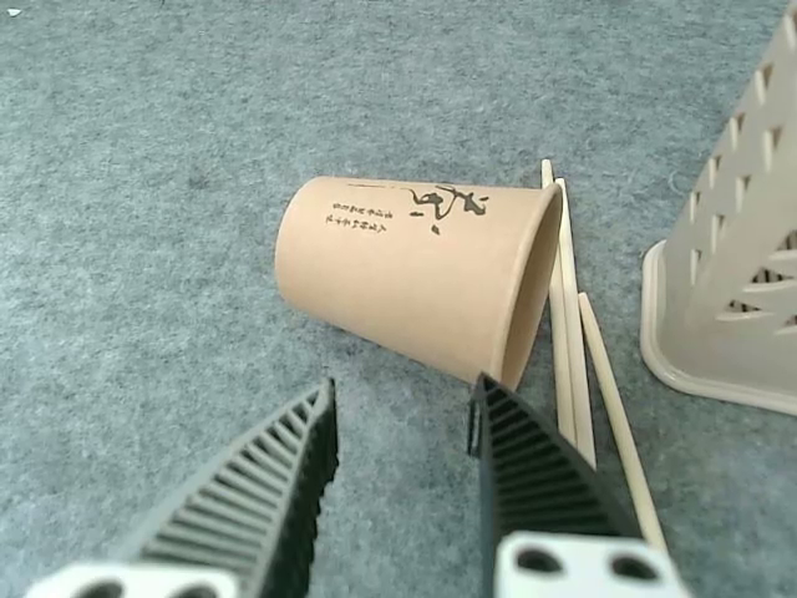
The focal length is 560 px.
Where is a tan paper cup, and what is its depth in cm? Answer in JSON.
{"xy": [432, 270], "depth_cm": 15.4}
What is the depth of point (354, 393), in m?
0.209
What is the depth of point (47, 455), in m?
0.207
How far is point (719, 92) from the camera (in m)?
0.277
